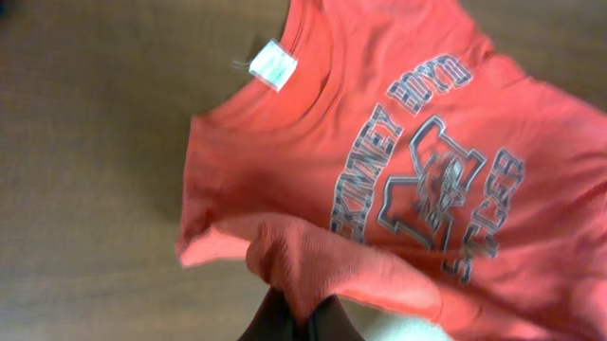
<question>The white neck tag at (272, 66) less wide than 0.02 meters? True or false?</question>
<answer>false</answer>
